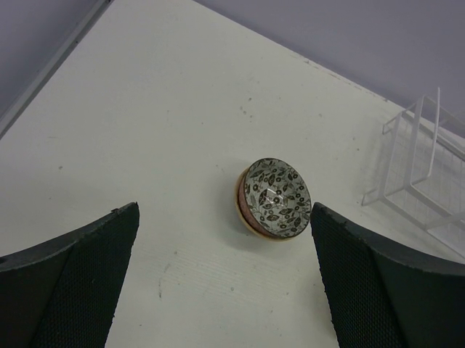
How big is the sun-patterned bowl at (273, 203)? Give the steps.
Real size ≈ 11.4 cm
Edges: (250, 167), (296, 235)
Size in the image = √((296 − 250)² + (235 − 167)²) = 82 px
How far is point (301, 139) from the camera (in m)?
0.556
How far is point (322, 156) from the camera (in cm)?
55.6
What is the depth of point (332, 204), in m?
0.514
